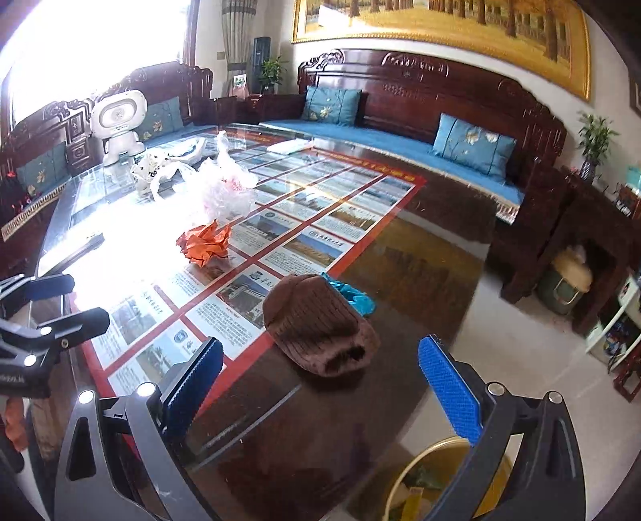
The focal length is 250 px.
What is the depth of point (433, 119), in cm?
126.8
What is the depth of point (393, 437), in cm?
14.2
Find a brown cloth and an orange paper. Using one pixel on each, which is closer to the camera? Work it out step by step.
Brown cloth: at (310, 321), depth ≈ 18.2 cm
Orange paper: at (199, 243), depth ≈ 23.7 cm
Depths: 18.2 < 23.7
Closer to the camera: brown cloth
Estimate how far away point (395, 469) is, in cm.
12.3
